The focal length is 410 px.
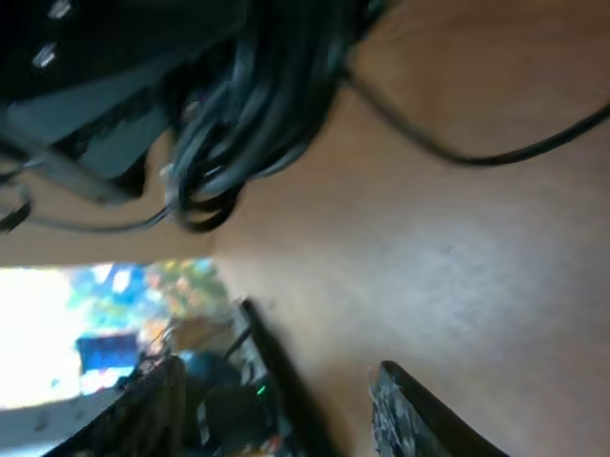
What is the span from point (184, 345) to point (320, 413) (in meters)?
2.315

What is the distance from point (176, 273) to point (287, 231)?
96.46 inches

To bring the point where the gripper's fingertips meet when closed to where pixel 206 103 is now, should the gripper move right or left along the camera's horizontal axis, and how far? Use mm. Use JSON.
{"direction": "left", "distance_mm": 29}

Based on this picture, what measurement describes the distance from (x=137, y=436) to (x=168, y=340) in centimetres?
263.0

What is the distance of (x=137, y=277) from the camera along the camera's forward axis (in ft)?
8.621

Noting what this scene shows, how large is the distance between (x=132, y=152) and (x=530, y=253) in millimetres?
164

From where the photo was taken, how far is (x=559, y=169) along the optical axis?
15.8 cm

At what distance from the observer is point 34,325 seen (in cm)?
241.7

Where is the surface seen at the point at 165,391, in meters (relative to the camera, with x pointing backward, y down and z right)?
(-0.076, 0.031, -0.026)

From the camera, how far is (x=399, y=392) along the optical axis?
0.076 metres

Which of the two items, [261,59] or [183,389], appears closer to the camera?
[183,389]

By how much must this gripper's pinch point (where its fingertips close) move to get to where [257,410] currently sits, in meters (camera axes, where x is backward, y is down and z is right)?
(-0.311, 0.146, -0.042)

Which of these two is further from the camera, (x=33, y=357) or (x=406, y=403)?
(x=33, y=357)

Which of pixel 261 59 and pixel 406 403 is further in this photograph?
pixel 261 59

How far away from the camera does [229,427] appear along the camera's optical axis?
389 millimetres

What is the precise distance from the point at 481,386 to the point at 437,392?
0.035m

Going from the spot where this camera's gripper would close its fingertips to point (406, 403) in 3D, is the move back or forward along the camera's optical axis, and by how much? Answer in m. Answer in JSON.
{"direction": "back", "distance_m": 0.022}

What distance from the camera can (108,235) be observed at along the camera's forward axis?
85.2 centimetres

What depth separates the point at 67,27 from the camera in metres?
0.136

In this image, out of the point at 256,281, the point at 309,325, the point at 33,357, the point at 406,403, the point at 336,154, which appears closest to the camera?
the point at 406,403

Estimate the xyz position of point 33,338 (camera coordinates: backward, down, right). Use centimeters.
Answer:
(-242.2, 67.3, -165.8)

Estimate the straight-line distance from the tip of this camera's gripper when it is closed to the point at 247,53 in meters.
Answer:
0.100

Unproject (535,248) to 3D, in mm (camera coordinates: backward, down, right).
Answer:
(-169, 8, 92)

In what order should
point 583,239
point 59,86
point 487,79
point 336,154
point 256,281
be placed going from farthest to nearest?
point 256,281 > point 336,154 > point 487,79 > point 583,239 > point 59,86

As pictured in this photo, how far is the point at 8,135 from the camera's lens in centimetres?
13.8

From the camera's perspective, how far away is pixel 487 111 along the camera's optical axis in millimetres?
188

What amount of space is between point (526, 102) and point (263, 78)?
4.27 inches
